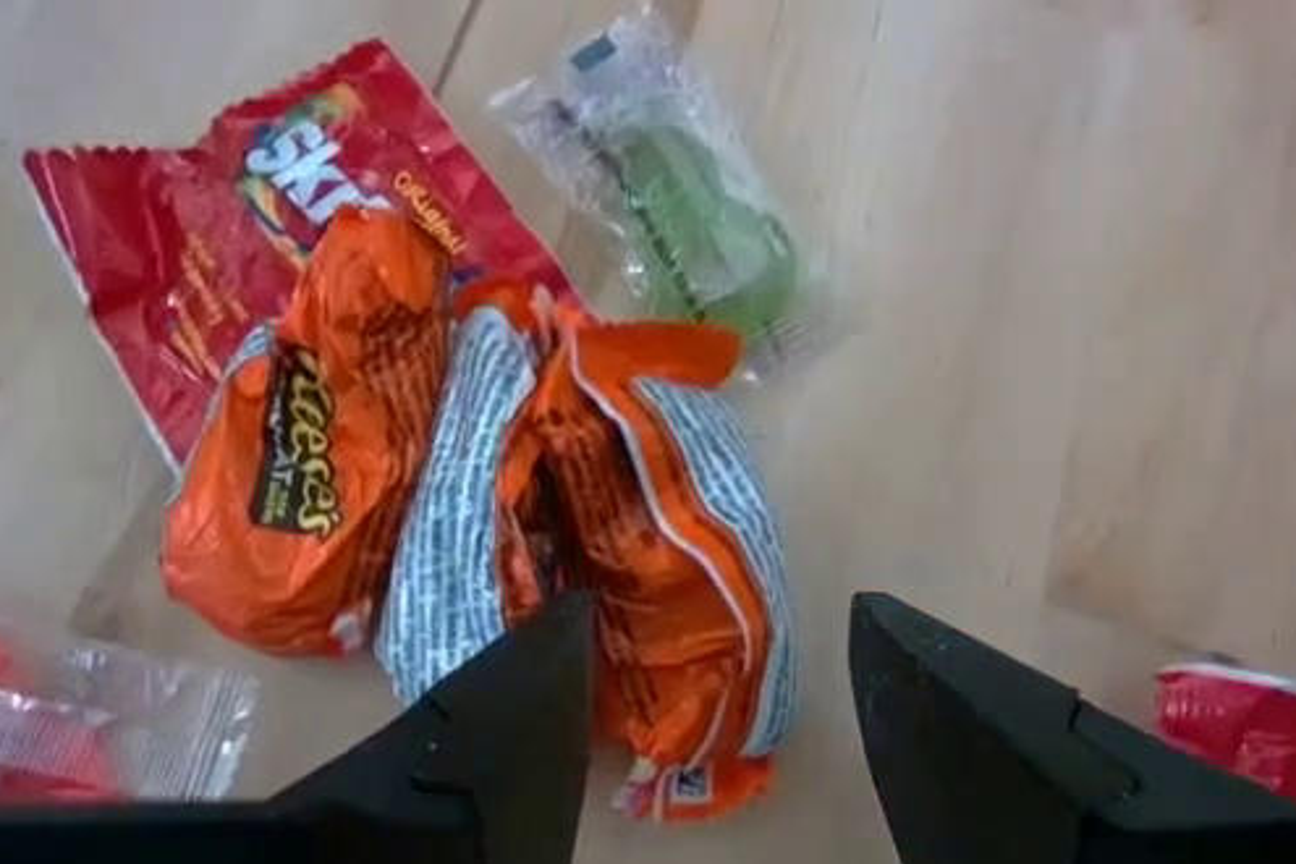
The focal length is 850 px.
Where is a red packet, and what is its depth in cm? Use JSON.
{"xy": [197, 181], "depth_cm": 15.3}
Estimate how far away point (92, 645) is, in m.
0.137
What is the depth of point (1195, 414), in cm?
15.1
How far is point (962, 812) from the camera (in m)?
0.076
